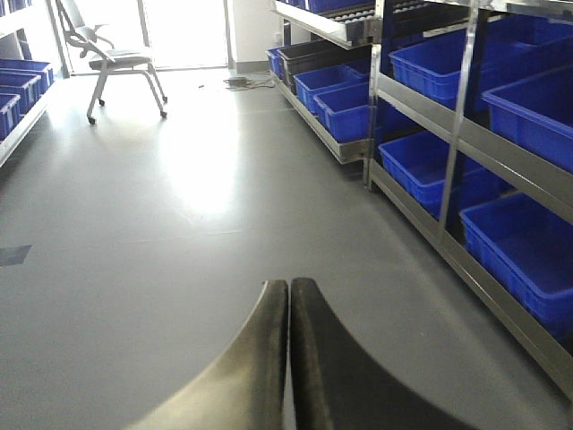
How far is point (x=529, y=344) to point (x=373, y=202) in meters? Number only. 1.01
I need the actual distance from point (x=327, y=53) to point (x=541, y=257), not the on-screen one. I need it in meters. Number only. 1.95
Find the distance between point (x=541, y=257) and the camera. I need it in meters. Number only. 1.34
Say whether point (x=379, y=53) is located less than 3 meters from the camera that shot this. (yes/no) Yes
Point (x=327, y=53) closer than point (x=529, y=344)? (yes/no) No
